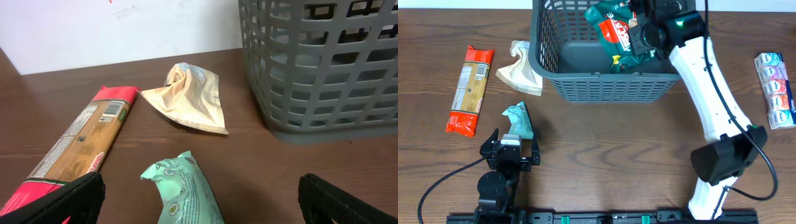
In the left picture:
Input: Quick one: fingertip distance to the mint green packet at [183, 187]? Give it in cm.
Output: about 13.0 centimetres
